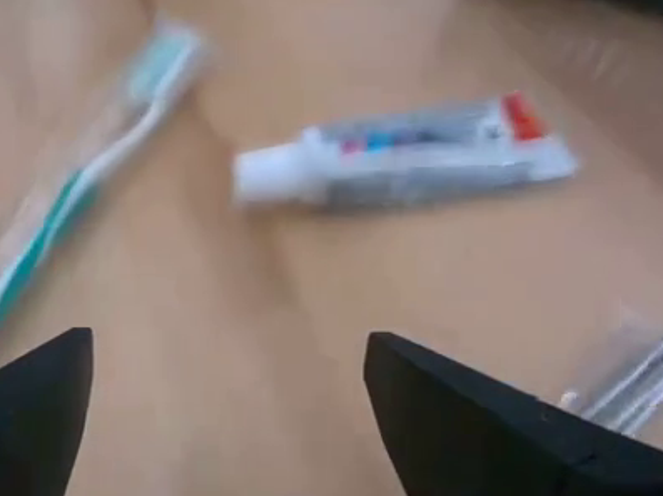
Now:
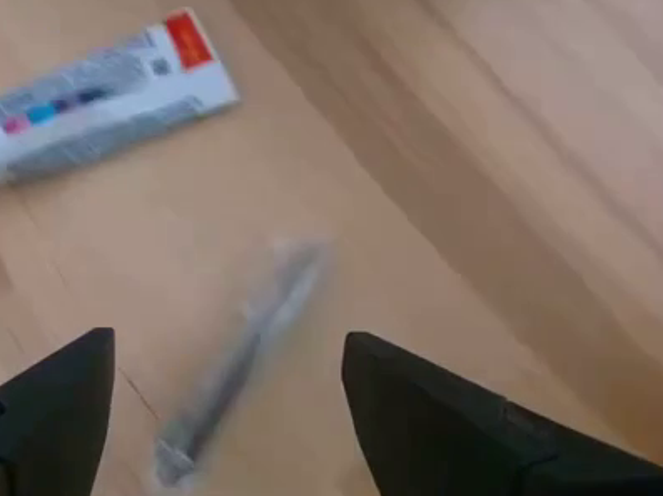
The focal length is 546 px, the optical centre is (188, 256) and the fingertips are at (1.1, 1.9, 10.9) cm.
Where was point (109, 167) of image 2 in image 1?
[421, 215]
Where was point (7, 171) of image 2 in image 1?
[325, 191]
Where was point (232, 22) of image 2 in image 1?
[568, 111]
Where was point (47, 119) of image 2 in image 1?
[383, 148]
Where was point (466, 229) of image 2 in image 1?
out of view
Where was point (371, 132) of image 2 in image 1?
out of view
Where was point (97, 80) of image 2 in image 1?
[436, 126]
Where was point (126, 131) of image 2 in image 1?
[453, 179]
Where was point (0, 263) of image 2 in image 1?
[291, 278]
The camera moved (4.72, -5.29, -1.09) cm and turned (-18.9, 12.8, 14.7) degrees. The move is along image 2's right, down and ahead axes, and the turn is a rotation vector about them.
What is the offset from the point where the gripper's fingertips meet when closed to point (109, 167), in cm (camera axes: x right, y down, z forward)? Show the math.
Same point in image 1: (421, 215)
Lens distortion: small
Corrected for the turn = (421, 215) rotated by (18.9, -12.8, -14.7) degrees = (261, -14)
Disparity in y = -14 − 167 = -181 px
Pixels from centre = -14 − 256 = -270 px
Depth = (focal length × move down − pixels from centre × move ahead) ÷ disparity = (546 × (-5.29) − (-270) × (-1.09)) ÷ (-181) = (-2888.34 − 294.3) ÷ (-181) = -3182.64 ÷ (-181) = 17.6 cm
Right of the camera = (x − centre x) × depth ÷ focal length = (109 − 188) × 17.6 ÷ 546 = -2.5 cm
Down from the camera = (y − centre y) × depth ÷ focal length = (167 − 256) × 17.6 ÷ 546 = -2.9 cm
From the fingertips = (right, down, depth) − fingertips = (-2.5, -2.9, 17.6) − (1.1, 1.9, 10.9) = (-3.6, -4.8, 6.7) cm
Between the fingers? no
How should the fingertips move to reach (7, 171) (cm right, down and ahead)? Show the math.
Same point in image 1: (325, 191)
Lens distortion: small
Corrected for the turn = (325, 191) rotated by (18.9, -12.8, -14.7) degrees = (161, -21)
Disparity in y = -21 − 171 = -192 px
Pixels from centre = -21 − 256 = -277 px
Depth = (focal length × move down − pixels from centre × move ahead) ÷ disparity = (546 × (-5.29) − (-277) × (-1.09)) ÷ (-192) = (-2888.34 − 301.93) ÷ (-192) = -3190.27 ÷ (-192) = 16.6 cm
Right of the camera = (x − centre x) × depth ÷ focal length = (7 − 188) × 16.6 ÷ 546 = -5.5 cm
Down from the camera = (y − centre y) × depth ÷ focal length = (171 − 256) × 16.6 ÷ 546 = -2.6 cm
From the fingertips = (right, down, depth) − fingertips = (-5.5, -2.6, 16.6) − (1.1, 1.9, 10.9) = (-6.6, -4.5, 5.7) cm
Between the fingers? no
